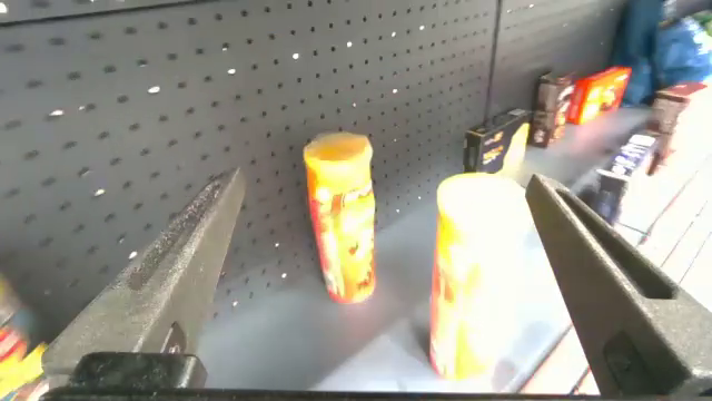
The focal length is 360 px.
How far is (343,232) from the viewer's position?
1.347 feet

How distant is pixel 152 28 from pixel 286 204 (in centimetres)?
23.3

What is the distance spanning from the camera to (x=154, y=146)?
34.2 cm

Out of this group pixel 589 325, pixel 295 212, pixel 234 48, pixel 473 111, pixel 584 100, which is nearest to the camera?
pixel 589 325

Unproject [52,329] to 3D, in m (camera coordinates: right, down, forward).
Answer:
(-0.284, 0.116, 0.334)

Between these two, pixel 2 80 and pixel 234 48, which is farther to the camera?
pixel 234 48

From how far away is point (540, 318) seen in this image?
44.5 cm

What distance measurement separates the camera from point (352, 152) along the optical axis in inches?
14.86

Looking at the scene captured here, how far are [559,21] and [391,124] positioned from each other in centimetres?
50.8

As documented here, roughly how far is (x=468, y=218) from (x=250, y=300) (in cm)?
32.6

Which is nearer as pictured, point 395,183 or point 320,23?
point 320,23

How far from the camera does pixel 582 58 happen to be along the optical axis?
0.90 metres

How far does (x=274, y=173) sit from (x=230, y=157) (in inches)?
2.30

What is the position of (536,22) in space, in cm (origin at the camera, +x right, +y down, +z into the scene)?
(35.4, -35.7, 70.3)

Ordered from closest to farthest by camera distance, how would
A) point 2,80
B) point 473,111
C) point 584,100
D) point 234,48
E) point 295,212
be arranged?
point 2,80
point 234,48
point 295,212
point 473,111
point 584,100

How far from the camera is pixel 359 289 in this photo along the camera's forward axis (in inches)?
18.43

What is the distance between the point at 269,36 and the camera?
0.38 meters

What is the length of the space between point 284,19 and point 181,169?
0.19 meters

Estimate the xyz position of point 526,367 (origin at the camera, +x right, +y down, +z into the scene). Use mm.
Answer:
(184, 174, 388)

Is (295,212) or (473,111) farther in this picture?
(473,111)

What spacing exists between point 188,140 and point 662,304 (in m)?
0.38

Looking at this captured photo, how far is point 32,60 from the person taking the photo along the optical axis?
0.27 m

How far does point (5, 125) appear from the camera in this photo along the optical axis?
0.886 feet
